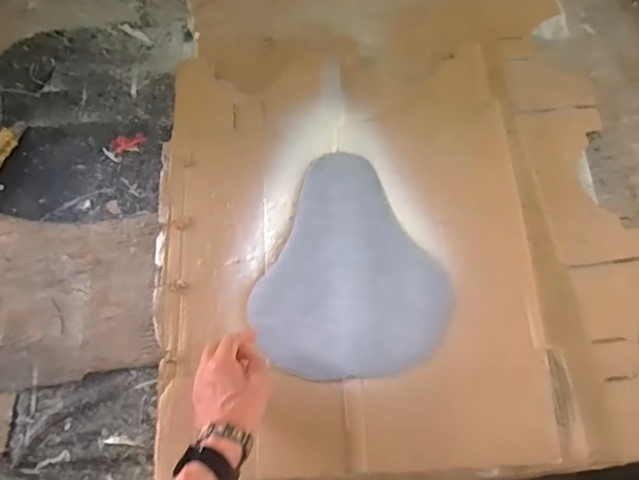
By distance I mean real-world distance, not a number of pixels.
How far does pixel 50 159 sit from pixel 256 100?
32.5 centimetres

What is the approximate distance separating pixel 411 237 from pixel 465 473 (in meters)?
0.288

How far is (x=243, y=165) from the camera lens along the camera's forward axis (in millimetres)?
761

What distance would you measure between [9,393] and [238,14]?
0.647 meters

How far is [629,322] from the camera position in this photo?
635mm

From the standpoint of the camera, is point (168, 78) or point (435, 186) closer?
point (435, 186)

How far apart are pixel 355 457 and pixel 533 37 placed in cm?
70.3

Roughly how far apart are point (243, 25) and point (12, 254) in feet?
1.633

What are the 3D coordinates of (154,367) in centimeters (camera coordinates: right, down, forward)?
(-21.6, 16.7, 68.4)

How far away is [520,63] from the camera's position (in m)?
0.794

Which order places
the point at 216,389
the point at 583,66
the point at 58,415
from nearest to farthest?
the point at 216,389, the point at 58,415, the point at 583,66

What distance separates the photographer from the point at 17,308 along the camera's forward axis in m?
0.716

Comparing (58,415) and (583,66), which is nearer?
(58,415)

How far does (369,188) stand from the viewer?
0.719m

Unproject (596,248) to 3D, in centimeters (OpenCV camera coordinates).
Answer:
(36.9, 1.1, 67.2)

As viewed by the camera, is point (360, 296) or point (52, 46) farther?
point (52, 46)

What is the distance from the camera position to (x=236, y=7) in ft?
2.726

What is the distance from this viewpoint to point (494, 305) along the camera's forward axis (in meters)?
0.618

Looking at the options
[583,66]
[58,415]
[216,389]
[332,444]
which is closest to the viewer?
[216,389]

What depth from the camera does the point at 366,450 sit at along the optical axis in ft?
1.964

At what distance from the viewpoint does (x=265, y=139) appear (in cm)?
76.9

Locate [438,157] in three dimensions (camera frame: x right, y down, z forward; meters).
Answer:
(0.171, -0.119, 0.729)

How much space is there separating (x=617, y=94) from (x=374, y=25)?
0.406 m
